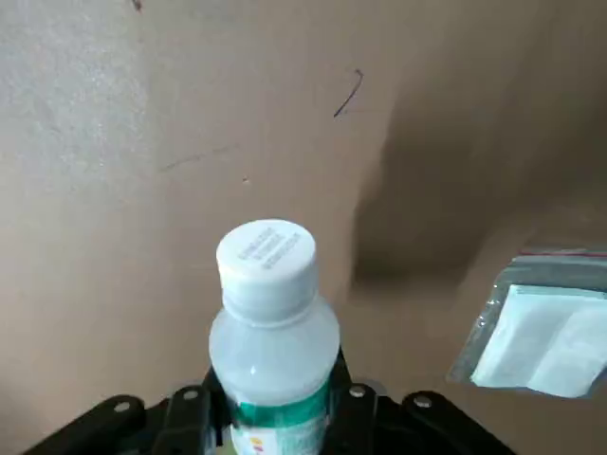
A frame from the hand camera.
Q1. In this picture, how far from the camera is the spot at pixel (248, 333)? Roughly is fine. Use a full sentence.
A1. The spot at pixel (248, 333) has a depth from the camera of 10 centimetres.

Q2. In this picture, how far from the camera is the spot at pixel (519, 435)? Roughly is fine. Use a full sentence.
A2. The spot at pixel (519, 435) has a depth from the camera of 28 centimetres.

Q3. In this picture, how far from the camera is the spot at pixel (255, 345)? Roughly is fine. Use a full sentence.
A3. The spot at pixel (255, 345) has a depth from the camera of 10 centimetres.

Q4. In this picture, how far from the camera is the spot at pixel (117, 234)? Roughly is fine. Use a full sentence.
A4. The spot at pixel (117, 234) has a depth from the camera of 20 centimetres.

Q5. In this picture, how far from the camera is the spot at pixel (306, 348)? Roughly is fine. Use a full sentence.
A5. The spot at pixel (306, 348) has a depth from the camera of 11 centimetres.

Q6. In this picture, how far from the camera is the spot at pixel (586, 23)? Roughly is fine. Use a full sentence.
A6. The spot at pixel (586, 23) has a depth from the camera of 12 centimetres.

